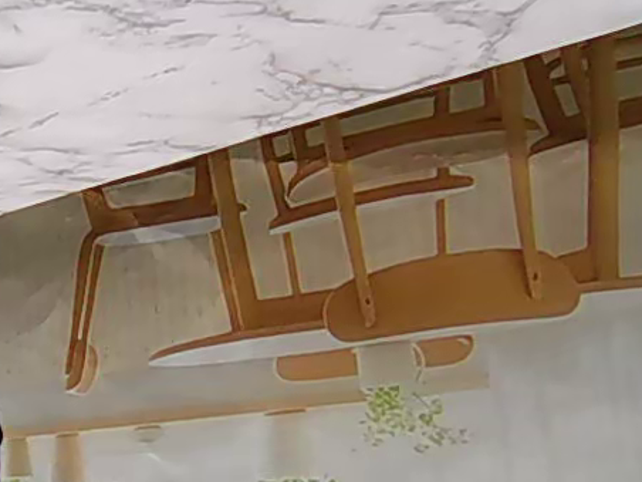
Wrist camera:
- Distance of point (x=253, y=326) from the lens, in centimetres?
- 67.9 cm
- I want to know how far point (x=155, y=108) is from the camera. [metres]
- 0.414 m
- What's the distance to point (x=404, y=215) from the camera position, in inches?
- 26.9 in
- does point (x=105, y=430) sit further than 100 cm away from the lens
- Nope
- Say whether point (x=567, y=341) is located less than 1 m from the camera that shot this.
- Yep
